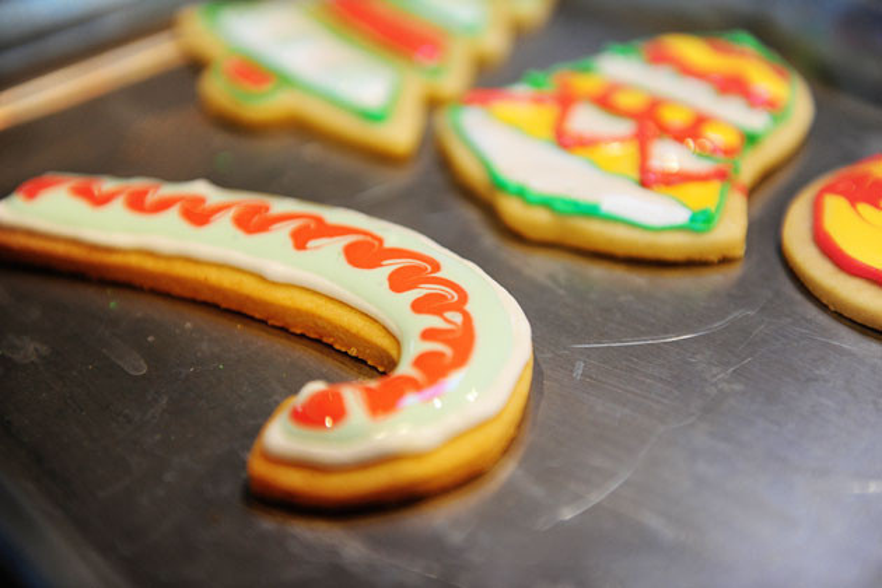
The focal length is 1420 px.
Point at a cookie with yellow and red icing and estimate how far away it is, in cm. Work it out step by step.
Position in the image: (634, 144)
Opposite edges: (452, 167), (811, 119)
Size in pixels = sqrt((811 - 452)^2 + (167 - 119)^2) = 362 px
Physical size ≈ 7.4 cm
Distance = focal length * physical size / size in pixels = 1420 * 7.4 / 362 = 29.0 cm
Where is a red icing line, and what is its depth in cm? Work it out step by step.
Position in the image: (353, 255)
Opposite edges: (34, 179), (466, 360)
Size in pixels = sqrt((466 - 34)^2 + (360 - 179)^2) = 468 px
Physical size ≈ 8.4 cm
Distance = focal length * physical size / size in pixels = 1420 * 8.4 / 468 = 25.5 cm
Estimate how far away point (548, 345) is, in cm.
25.5
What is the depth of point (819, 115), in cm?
31.3
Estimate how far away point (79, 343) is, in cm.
25.9
